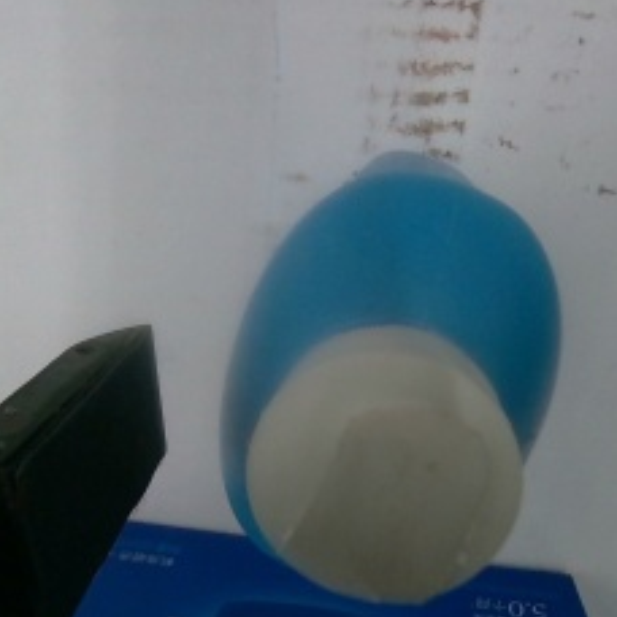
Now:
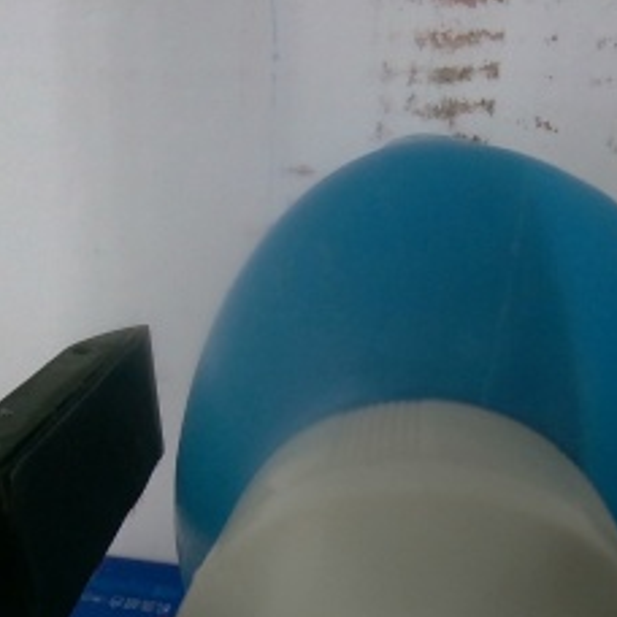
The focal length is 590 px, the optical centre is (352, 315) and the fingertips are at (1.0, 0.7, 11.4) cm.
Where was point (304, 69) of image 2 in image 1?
[301, 89]
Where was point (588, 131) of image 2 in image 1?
[543, 150]
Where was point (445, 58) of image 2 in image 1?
[423, 84]
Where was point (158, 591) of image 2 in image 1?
[162, 547]
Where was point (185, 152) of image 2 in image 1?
[195, 159]
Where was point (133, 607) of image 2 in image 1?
[140, 560]
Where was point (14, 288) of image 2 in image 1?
[39, 275]
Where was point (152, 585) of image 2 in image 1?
[158, 543]
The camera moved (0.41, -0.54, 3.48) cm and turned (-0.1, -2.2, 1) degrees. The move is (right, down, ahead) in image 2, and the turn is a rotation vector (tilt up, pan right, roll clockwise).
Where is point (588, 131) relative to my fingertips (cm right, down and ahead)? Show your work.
In image 1: (543, 150)
Lens distortion: small, but the shift is too small to rely on once the turn is undone
Depth ~ 22.1 cm
Right of the camera = (x - centre x) * depth / focal length = (588 - 352) * 22.1 / 590 = 8.8 cm
Down from the camera = (y - centre y) * depth / focal length = (131 - 315) * 22.1 / 590 = -6.9 cm
From the fingertips = (right, down, depth) - fingertips = (8.8, -6.9, 22.1) - (1.0, 0.7, 11.4) = (7.8, -7.6, 10.7) cm
Between the fingers? no
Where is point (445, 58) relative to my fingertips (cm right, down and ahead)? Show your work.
In image 1: (423, 84)
Lens distortion: small
Corrected for the turn = (423, 84) rotated by (0.1, 2.2, -1) degrees = (442, 80)
Shift in y = 80 - 58 = 22 px
Pixels from centre = 80 - 315 = -235 px
Depth = (focal length * move down - pixels from centre * move ahead) / shift = (590 * (-0.54) - (-235) * 3.48) / 22 = (-318.6 - (-817.8)) / 22 = 499.2 / 22 = 22.7 cm
Right of the camera = (x - centre x) * depth / focal length = (445 - 352) * 22.7 / 590 = 3.6 cm
Down from the camera = (y - centre y) * depth / focal length = (58 - 315) * 22.7 / 590 = -9.9 cm
From the fingertips = (right, down, depth) - fingertips = (3.6, -9.9, 22.7) - (1.0, 0.7, 11.4) = (2.6, -10.6, 11.3) cm
Between the fingers? no
